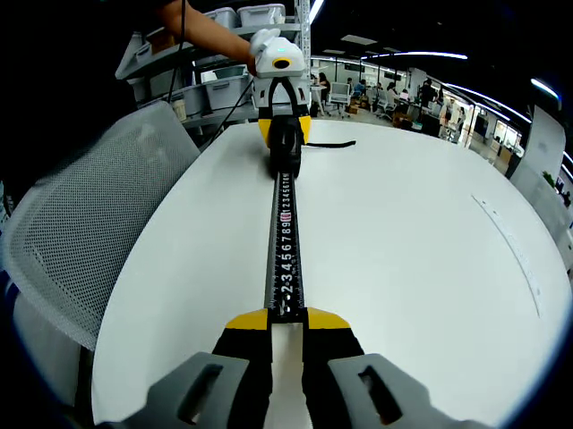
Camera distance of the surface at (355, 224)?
198mm
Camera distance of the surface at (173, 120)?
315mm
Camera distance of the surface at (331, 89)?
3230mm
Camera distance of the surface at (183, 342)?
106mm
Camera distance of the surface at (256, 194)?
244mm
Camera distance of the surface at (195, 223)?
205mm
